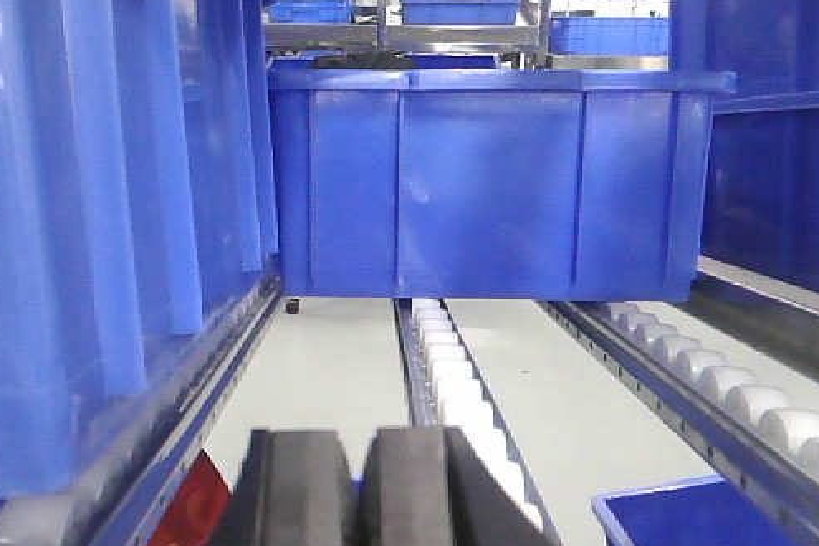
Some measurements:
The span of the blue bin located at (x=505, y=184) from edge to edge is 170 millimetres.
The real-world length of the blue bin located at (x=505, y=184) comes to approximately 310 millimetres.
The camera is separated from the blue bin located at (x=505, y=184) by 621 millimetres.
